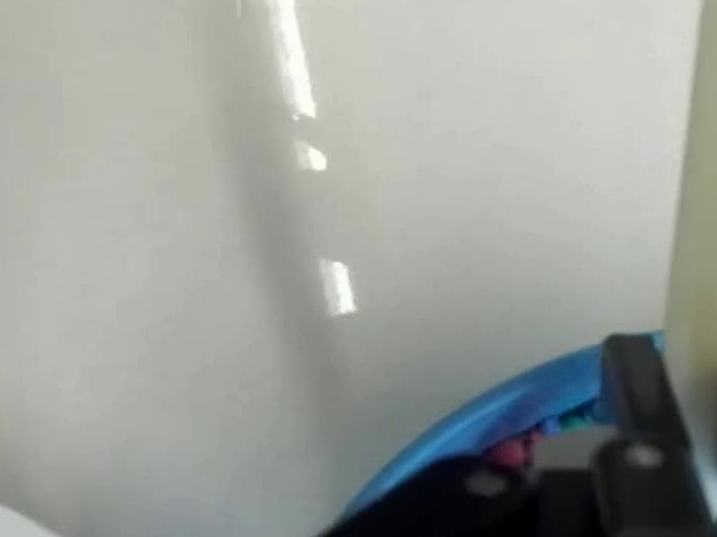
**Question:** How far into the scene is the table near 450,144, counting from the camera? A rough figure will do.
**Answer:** 25 centimeters

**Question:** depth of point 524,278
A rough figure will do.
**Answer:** 25 centimeters

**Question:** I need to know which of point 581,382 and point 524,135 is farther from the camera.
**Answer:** point 524,135

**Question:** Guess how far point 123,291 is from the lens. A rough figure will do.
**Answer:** 25 centimeters

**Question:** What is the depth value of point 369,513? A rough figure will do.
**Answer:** 12 centimeters

